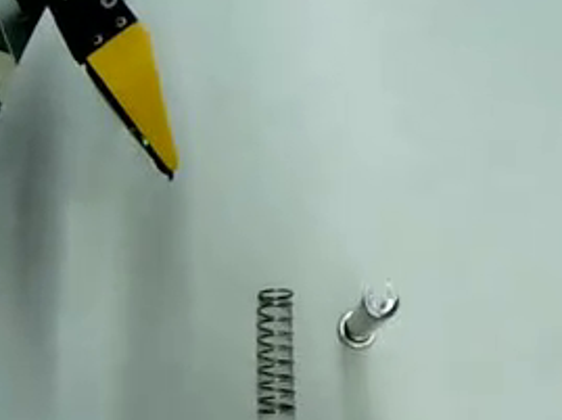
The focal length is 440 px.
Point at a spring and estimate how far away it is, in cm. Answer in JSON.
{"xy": [276, 364], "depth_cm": 18.0}
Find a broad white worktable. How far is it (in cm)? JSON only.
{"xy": [494, 138], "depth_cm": 23.3}
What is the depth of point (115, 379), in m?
0.169
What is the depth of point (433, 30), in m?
0.259
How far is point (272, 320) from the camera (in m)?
0.186
